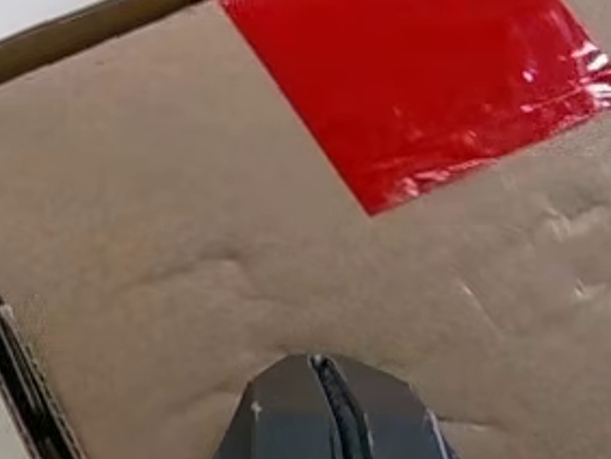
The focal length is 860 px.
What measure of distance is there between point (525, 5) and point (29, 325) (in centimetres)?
8.4

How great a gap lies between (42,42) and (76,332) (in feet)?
0.148

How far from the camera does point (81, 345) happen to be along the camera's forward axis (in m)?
0.100

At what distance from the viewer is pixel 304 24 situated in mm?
125

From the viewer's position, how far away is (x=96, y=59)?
119 millimetres

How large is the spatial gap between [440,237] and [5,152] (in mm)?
57

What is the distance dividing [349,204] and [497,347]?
0.026 m

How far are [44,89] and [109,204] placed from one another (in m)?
0.020

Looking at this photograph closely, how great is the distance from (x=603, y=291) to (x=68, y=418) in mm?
68

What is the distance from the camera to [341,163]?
11.6 cm

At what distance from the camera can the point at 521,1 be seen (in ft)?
0.430

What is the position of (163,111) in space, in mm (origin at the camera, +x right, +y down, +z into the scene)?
(-19, -16, 116)

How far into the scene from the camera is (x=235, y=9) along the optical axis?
125 mm

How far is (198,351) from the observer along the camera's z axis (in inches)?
3.98

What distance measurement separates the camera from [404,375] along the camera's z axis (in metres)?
0.103

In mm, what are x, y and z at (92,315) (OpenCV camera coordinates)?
(-26, 10, 102)

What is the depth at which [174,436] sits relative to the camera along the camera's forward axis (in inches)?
3.77

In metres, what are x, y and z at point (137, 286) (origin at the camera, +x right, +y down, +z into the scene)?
(-0.021, 0.007, 0.104)
